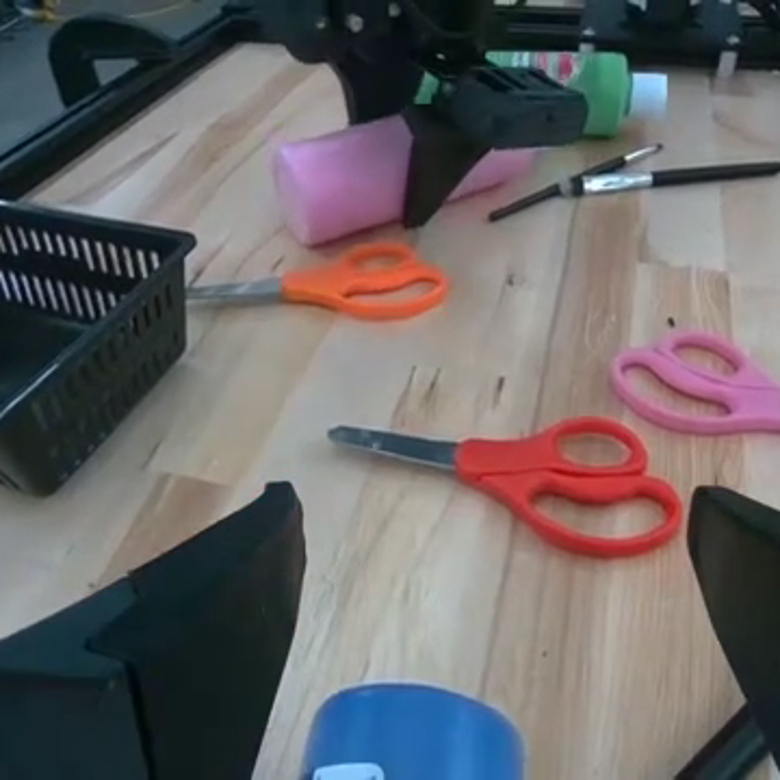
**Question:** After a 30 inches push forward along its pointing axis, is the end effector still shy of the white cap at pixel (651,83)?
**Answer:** No

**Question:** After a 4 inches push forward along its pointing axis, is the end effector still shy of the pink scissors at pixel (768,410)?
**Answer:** Yes

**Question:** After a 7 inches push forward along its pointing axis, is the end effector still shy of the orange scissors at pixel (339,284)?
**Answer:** Yes

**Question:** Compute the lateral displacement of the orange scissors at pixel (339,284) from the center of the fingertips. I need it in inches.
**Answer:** left by 2.4

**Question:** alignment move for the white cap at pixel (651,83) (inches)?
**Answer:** right by 4.4, up by 3.5

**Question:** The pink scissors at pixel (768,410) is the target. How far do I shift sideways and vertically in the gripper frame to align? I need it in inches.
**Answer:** right by 4.4, down by 1.6

